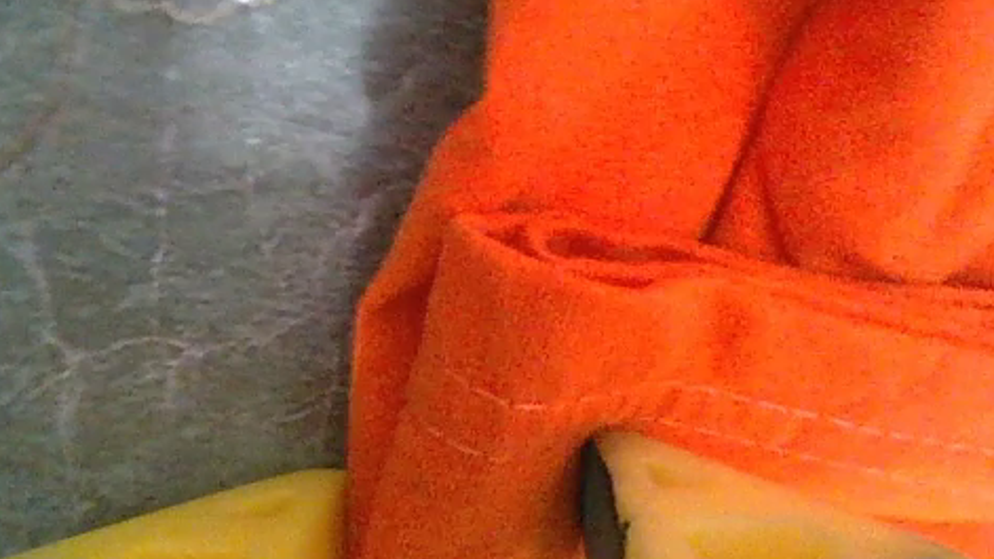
jaw tip to the stitched hem seen at <800, 401> distance ... 1.5 inches
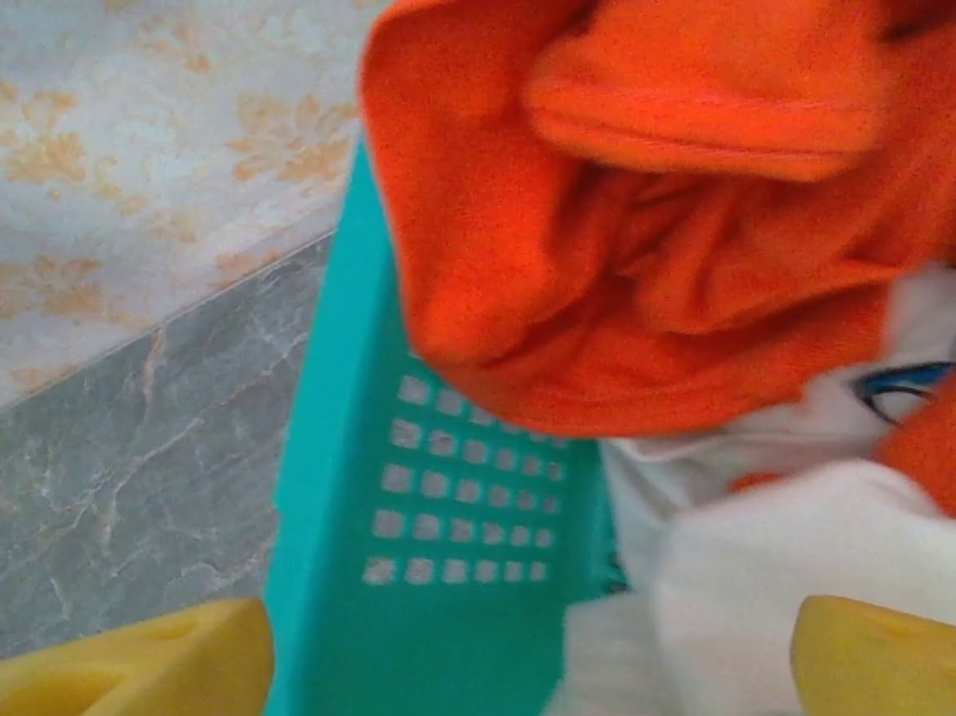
jaw tip to the orange-red t-shirt seen at <686, 212> distance ... 3.9 inches
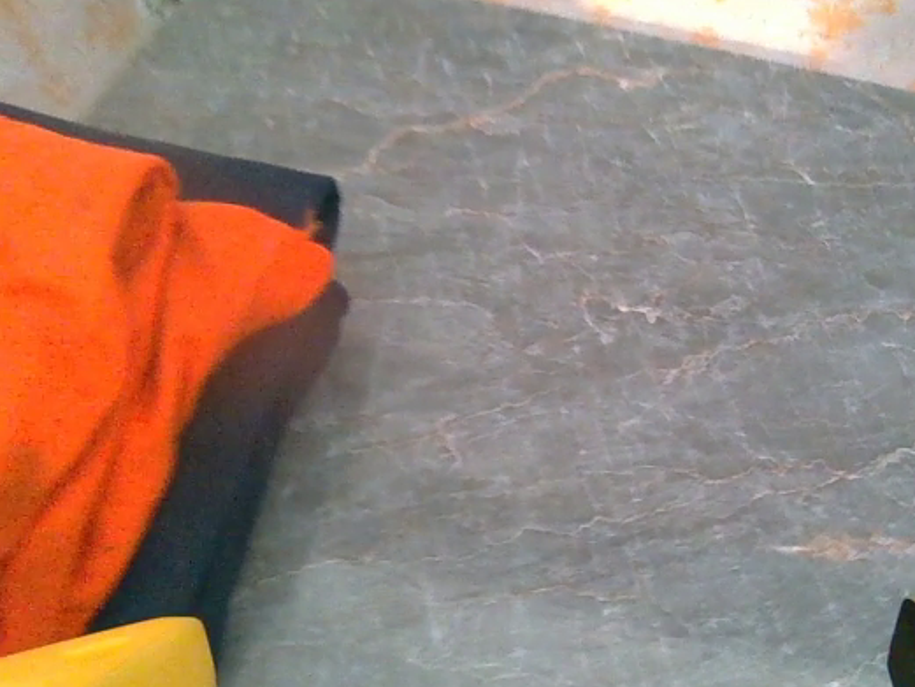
jaw tip to the navy shirt seen at <232, 484> distance ... 5.7 inches
